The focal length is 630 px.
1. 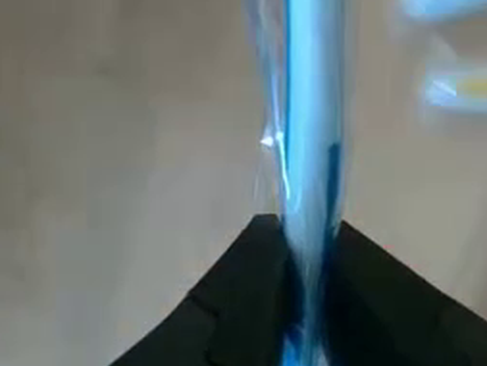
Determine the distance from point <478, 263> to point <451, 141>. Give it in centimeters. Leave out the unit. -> 4.5
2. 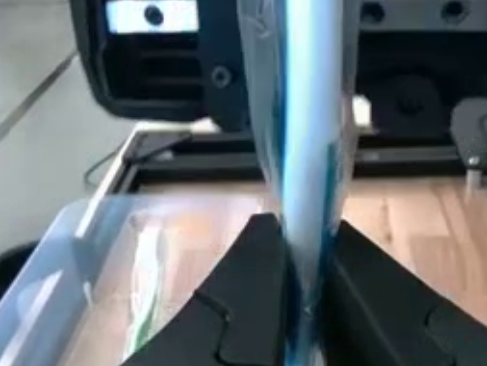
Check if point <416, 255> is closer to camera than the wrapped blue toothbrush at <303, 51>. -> no
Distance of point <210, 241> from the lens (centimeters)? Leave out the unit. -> 49.7
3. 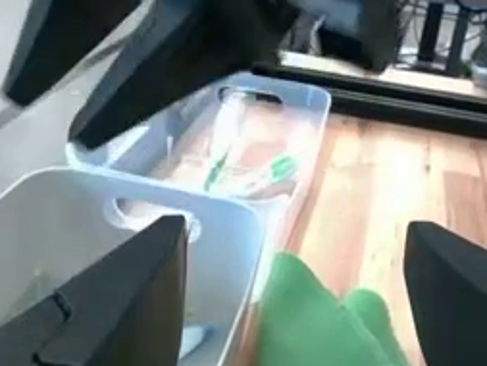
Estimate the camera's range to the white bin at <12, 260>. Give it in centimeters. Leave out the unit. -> 34.4
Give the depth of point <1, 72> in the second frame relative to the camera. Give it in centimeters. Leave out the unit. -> 378.0
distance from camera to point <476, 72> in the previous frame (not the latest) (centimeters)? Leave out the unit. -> 16.5
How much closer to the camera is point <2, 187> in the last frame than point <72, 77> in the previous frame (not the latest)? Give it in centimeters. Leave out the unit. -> 136.2
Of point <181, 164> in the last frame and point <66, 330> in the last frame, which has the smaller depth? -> point <66, 330> in the last frame
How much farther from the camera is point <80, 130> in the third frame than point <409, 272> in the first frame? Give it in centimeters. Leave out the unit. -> 12.3
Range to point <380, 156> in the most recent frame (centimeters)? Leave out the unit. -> 58.6
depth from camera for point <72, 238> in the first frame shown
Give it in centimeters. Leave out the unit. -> 23.4
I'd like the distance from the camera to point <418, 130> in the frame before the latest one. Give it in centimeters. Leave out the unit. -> 18.0
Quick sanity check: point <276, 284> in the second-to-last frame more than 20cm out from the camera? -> no
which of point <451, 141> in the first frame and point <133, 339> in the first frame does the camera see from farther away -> point <133, 339> in the first frame
